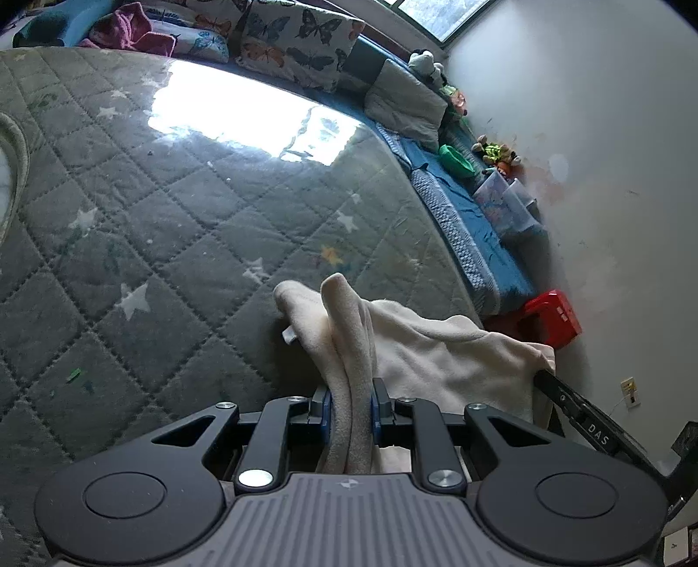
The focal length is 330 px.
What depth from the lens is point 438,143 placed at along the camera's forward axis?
1.895 m

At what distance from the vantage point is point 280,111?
1.218 feet

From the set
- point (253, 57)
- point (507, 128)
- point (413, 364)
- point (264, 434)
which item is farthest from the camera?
point (507, 128)

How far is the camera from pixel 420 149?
1.740 meters

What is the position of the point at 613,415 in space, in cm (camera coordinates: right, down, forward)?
(153.4, 62.8, 136.3)

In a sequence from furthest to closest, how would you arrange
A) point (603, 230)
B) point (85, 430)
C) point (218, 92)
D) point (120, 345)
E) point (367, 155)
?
point (603, 230) → point (367, 155) → point (218, 92) → point (120, 345) → point (85, 430)

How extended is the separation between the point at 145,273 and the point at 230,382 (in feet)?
0.281

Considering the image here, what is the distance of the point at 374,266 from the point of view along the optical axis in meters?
0.310

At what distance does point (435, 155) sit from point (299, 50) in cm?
105.8

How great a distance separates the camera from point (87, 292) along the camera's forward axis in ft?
0.459

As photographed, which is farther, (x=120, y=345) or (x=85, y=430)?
(x=120, y=345)

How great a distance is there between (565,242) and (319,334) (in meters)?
2.046

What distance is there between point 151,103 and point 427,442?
1.215 ft

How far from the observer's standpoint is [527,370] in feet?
0.867

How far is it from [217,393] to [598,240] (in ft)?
6.795

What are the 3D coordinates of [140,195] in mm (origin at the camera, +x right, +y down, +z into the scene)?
(-153, -82, 191)

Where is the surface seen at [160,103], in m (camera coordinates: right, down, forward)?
(-0.198, -0.214, 0.246)

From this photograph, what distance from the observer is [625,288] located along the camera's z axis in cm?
135.8

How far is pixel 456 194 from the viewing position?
1681mm

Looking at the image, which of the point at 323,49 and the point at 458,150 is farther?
the point at 458,150

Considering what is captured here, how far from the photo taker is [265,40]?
114.7cm

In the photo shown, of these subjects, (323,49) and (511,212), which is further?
(511,212)

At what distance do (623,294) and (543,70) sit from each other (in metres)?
1.690
